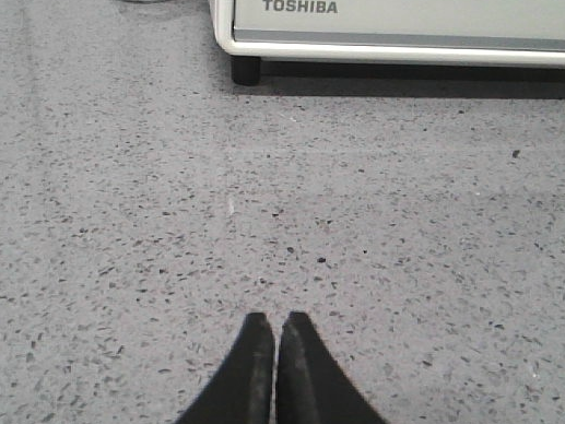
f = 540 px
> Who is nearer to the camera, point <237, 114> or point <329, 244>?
point <329, 244>
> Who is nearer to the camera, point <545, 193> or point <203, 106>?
point <545, 193>
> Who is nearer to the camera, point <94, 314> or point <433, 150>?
point <94, 314>
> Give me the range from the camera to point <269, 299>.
184 millimetres
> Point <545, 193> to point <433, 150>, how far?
56 millimetres
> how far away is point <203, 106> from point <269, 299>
151 millimetres
